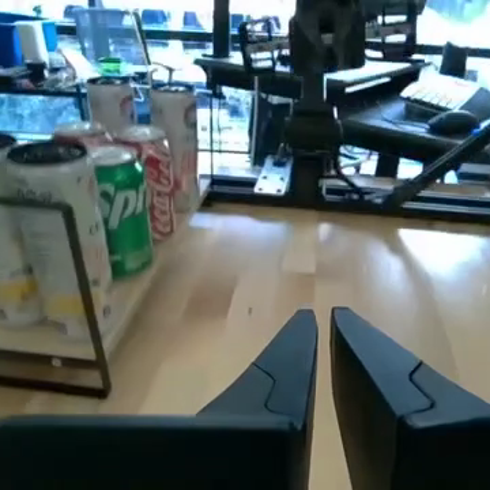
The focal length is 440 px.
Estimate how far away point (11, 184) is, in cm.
30.0
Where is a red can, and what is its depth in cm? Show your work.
Position in the image: (143, 138)
Opposite edges: (136, 125), (175, 228)
Size in the image = sqrt((175 - 136)^2 + (228 - 125)^2) = 110 px
Real size ≈ 12.6 cm
Distance = focal length * real size / size in the image = 440 * 12.6 / 110 = 50.4 cm
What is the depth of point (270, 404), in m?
0.06
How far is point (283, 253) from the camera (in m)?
0.60
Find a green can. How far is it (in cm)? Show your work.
Position in the image: (119, 174)
Opposite edges: (113, 145), (136, 273)
Size in the image = sqrt((136 - 113)^2 + (273 - 145)^2) = 130 px
Real size ≈ 12.6 cm
Distance = focal length * real size / size in the image = 440 * 12.6 / 130 = 42.6 cm
